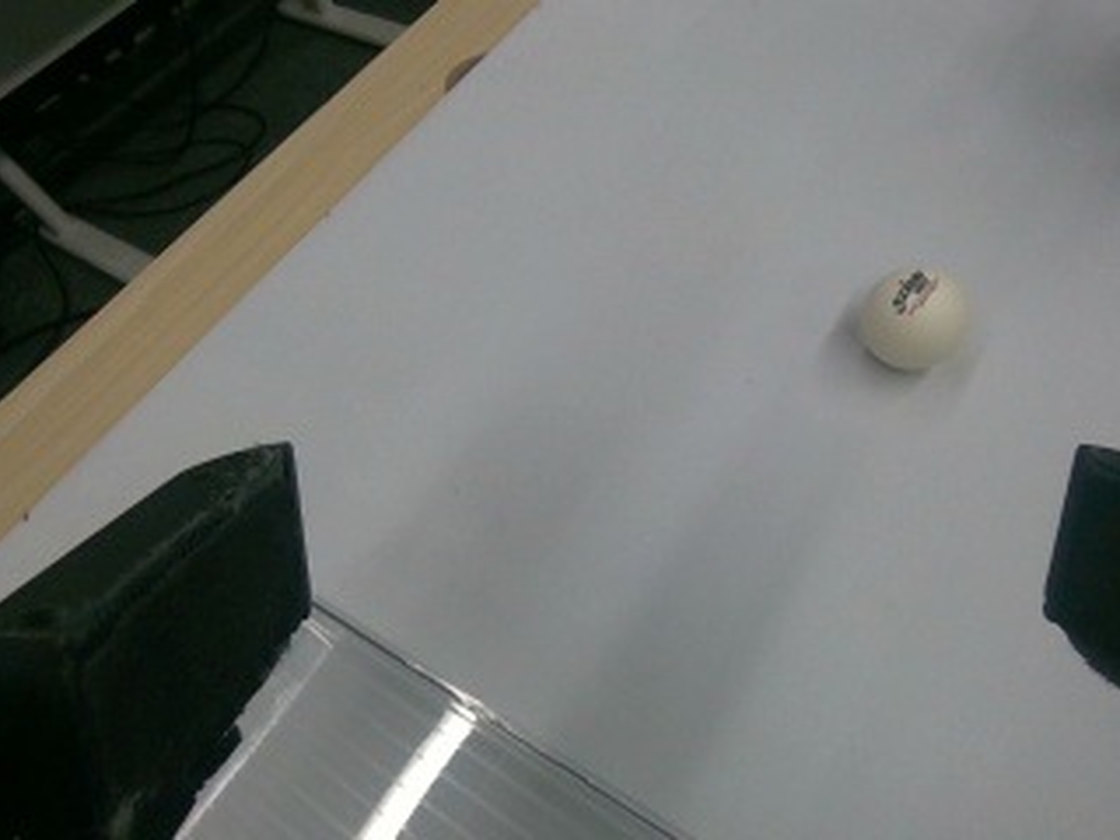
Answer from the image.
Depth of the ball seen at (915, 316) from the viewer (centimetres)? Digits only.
28.5
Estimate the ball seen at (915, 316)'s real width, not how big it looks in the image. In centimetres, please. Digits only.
4.1
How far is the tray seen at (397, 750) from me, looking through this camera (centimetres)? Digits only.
26.6
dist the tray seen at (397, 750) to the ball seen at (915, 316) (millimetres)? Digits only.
245
